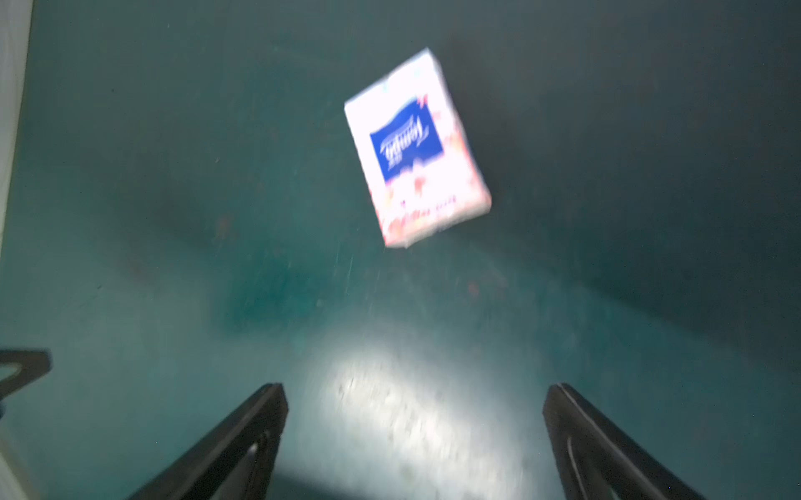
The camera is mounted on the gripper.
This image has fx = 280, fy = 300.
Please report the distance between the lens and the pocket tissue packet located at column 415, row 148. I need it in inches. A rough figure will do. 5 inches
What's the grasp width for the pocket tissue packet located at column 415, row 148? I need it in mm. 52 millimetres
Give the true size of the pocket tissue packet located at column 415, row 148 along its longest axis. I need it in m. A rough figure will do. 0.08 metres
